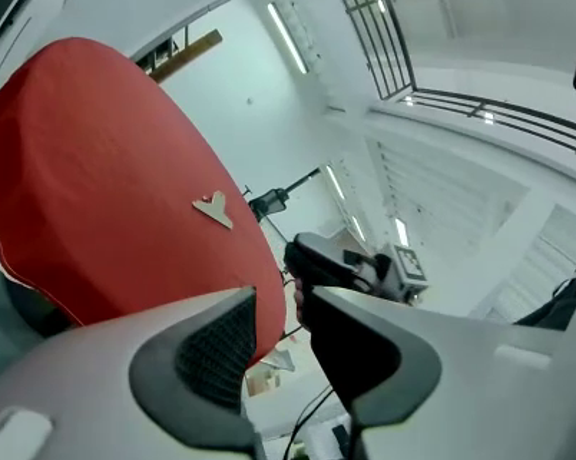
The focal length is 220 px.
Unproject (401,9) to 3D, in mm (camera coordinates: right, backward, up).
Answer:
(2412, -2664, 4317)

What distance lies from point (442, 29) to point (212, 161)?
16.930 ft

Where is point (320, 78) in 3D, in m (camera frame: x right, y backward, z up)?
(0.630, -3.372, 2.807)

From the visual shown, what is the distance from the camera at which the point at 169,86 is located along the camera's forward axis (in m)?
2.81

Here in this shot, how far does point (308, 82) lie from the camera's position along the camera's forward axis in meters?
3.44

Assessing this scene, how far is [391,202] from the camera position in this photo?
4.00 metres

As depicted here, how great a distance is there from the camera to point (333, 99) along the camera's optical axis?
3587mm

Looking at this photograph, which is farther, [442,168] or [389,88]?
[389,88]

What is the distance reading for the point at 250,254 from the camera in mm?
700

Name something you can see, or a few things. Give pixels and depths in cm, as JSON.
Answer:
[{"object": "clip", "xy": [211, 208], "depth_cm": 56.6}]

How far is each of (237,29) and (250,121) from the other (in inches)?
65.00

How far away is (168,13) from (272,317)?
1.27 m

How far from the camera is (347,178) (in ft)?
16.92

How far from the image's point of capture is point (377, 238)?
5956 millimetres

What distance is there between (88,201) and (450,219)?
3.44m

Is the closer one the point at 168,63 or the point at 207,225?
the point at 207,225

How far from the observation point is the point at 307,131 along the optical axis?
13.306ft

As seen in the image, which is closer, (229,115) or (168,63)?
(168,63)
